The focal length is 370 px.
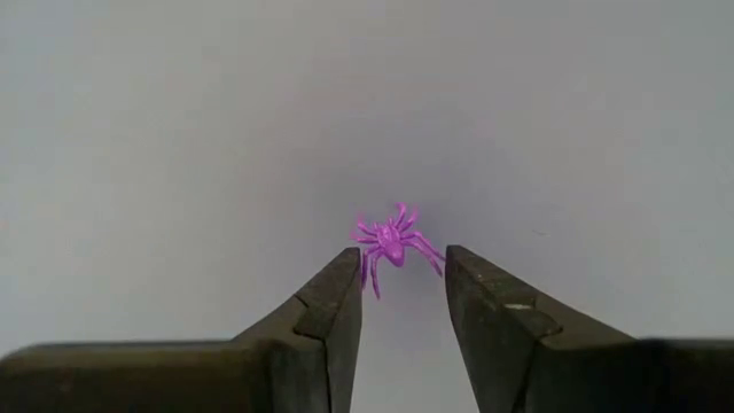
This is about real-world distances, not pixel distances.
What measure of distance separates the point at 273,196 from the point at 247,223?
0.046ft

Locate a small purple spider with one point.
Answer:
(393, 242)

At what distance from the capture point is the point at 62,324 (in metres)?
0.14

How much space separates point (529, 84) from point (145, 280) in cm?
15.4

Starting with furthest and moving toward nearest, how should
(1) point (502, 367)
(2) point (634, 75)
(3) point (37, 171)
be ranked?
1. (3) point (37, 171)
2. (2) point (634, 75)
3. (1) point (502, 367)

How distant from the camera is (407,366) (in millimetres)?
132

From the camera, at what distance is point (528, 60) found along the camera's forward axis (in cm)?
12.1

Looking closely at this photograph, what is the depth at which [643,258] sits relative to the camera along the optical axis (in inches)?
4.82

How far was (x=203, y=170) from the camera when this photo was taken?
0.14 meters

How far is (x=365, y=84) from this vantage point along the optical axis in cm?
12.7

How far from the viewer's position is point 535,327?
0.201 ft

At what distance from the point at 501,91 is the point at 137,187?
0.14 metres

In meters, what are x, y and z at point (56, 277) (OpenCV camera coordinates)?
(-0.120, 0.028, 0.143)

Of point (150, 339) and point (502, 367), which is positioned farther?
point (150, 339)

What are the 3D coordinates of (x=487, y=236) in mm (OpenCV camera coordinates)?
(42, 10, 127)

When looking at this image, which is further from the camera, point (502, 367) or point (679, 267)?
point (679, 267)

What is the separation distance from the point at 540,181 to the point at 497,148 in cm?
1.8

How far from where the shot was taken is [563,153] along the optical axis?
12.2 centimetres
